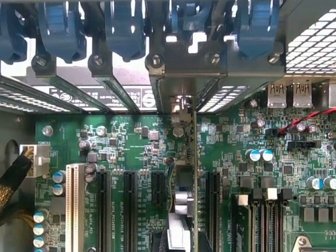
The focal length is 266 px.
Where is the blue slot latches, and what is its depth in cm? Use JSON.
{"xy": [125, 23], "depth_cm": 7.8}
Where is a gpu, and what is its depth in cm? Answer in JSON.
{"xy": [187, 177], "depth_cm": 14.9}
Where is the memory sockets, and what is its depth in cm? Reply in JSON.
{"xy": [256, 224], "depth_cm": 19.6}
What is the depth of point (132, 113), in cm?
20.4
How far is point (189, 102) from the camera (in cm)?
14.4
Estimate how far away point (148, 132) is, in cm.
20.3
